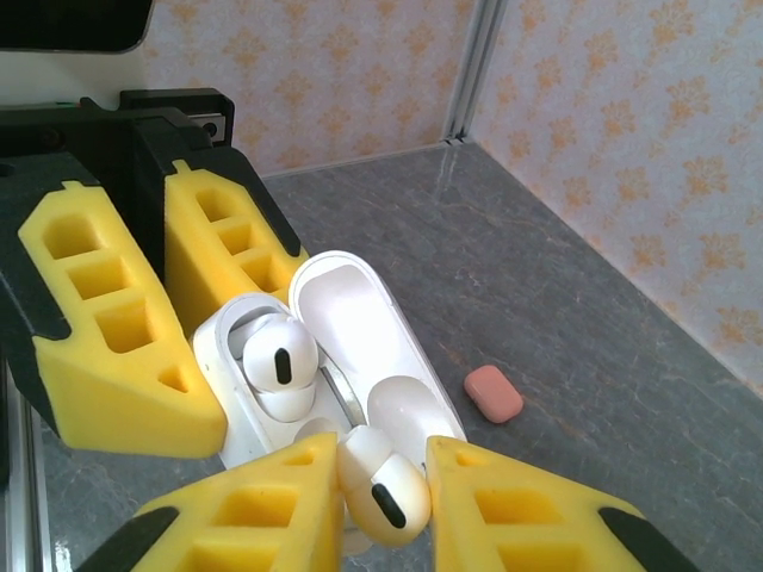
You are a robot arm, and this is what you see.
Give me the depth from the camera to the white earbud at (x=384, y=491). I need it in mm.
It's about 84 millimetres away.
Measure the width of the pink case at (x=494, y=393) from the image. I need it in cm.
Roughly 6.0 centimetres.
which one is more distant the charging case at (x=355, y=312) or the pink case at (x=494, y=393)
The pink case is farther.
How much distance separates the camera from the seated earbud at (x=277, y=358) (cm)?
Its depth is about 9.1 centimetres.
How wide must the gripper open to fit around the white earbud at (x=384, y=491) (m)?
roughly 0.014 metres
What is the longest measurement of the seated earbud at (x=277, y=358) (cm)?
around 2.2 centimetres
